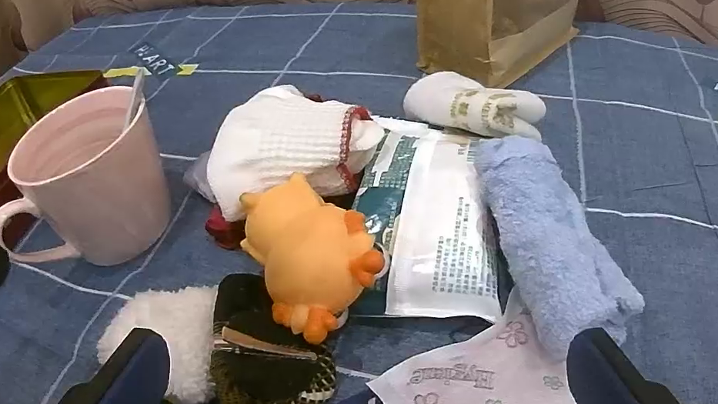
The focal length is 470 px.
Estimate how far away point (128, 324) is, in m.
0.178
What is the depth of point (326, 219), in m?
0.194
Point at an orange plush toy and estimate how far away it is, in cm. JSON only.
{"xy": [312, 258], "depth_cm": 18.5}
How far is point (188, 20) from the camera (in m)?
0.540
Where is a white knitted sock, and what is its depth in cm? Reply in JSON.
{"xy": [278, 145], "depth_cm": 24.0}
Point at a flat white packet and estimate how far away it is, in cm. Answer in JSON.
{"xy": [439, 225], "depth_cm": 22.1}
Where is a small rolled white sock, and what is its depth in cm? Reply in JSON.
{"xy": [474, 111], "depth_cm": 25.4}
